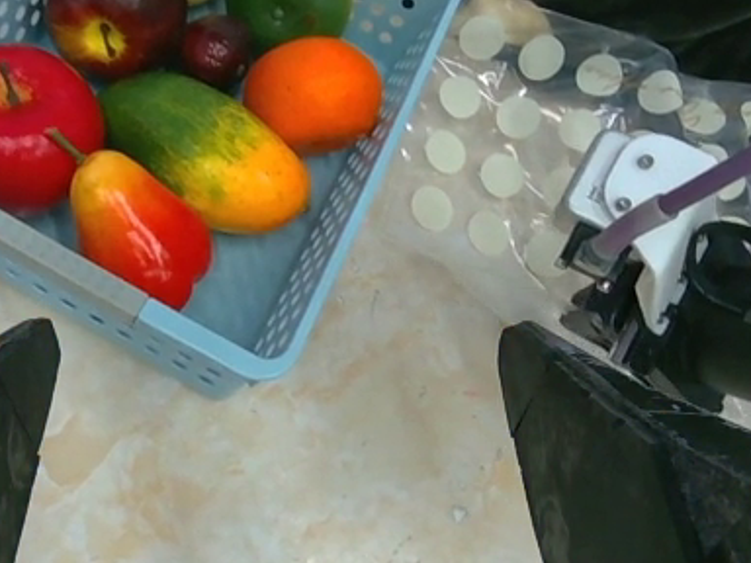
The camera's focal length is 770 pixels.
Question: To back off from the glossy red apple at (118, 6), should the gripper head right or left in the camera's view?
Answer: Right.

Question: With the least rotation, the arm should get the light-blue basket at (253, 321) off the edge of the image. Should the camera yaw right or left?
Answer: Right.

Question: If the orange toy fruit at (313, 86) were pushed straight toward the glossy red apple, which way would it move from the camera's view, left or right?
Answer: Left.

